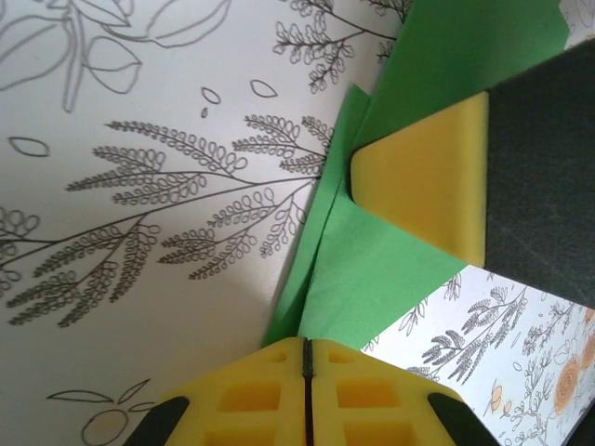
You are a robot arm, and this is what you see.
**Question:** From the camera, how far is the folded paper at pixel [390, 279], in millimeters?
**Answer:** 120 mm

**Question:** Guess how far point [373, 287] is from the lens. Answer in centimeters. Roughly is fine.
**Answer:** 12 cm

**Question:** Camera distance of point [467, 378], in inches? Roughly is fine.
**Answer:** 6 in

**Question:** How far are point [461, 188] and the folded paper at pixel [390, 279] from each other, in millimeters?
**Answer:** 53 mm

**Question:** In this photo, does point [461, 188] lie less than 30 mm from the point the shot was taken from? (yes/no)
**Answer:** No

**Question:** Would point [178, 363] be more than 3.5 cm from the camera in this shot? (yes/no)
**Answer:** Yes

